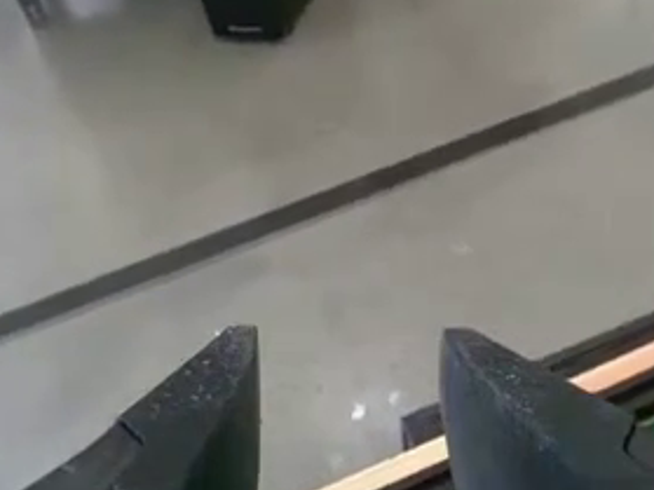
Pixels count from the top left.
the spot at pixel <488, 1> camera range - 8 feet
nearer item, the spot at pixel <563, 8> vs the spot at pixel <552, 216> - the spot at pixel <552, 216>
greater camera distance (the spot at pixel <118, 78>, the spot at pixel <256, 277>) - the spot at pixel <118, 78>
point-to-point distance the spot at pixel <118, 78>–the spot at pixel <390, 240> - 4 feet
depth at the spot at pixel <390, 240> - 6 feet
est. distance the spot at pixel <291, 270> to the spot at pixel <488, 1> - 4 feet
